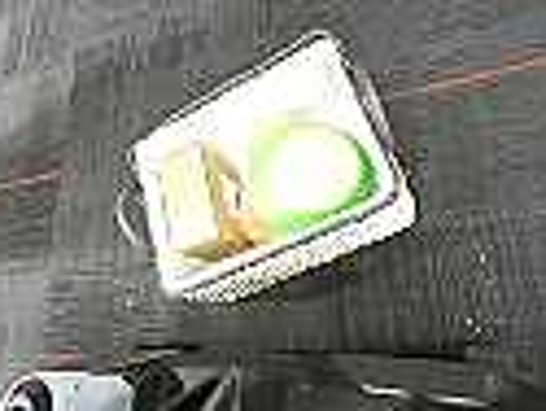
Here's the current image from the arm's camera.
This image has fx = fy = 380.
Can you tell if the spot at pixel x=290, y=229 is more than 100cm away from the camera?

No

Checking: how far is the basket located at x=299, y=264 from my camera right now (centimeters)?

60.7

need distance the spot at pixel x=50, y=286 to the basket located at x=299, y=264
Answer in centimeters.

67.6

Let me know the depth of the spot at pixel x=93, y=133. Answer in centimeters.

101.3

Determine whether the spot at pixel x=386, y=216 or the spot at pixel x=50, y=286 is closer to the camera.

spot at pixel x=386, y=216

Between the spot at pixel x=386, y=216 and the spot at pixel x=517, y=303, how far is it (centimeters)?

22.9

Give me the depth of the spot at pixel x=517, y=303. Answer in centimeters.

51.8

